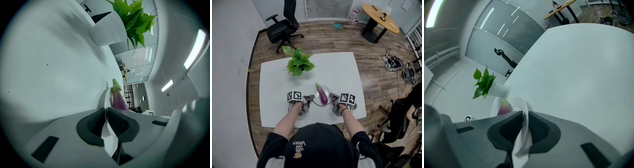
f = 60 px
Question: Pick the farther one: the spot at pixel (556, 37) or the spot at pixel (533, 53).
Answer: The spot at pixel (533, 53).

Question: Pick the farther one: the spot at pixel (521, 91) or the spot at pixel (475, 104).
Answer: The spot at pixel (475, 104).

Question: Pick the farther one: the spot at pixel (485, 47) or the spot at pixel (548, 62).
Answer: The spot at pixel (485, 47).

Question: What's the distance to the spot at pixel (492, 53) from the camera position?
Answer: 154.7 cm.

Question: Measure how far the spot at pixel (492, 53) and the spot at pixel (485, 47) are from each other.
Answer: 30.9 cm.

